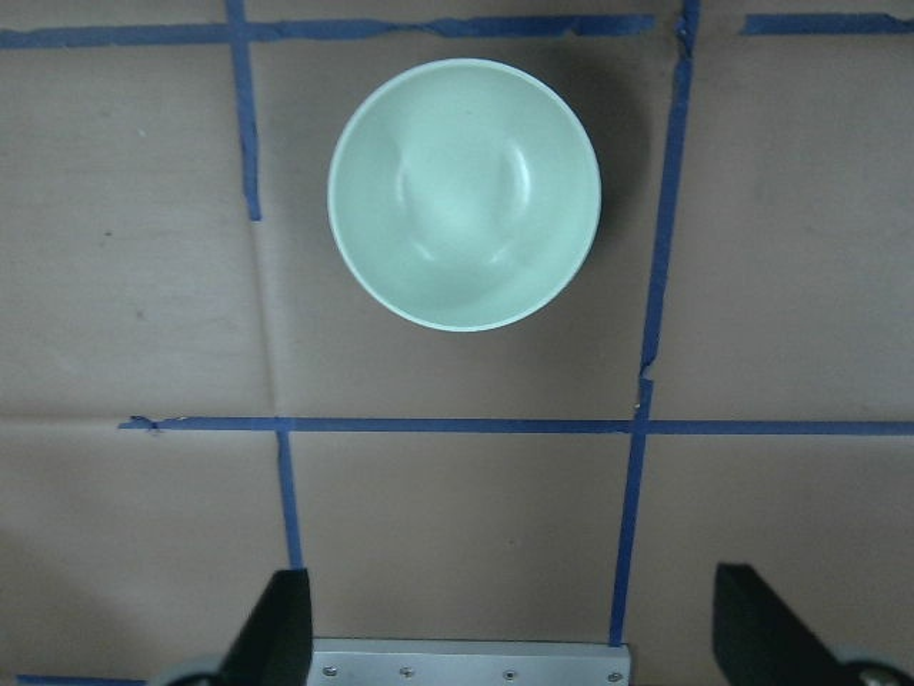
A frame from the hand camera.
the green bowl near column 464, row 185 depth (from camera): 37.4 cm
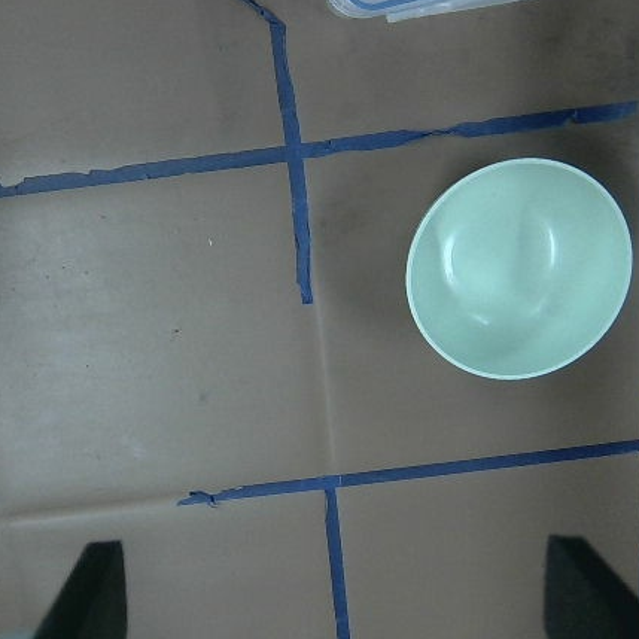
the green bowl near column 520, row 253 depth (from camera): 45.8 cm
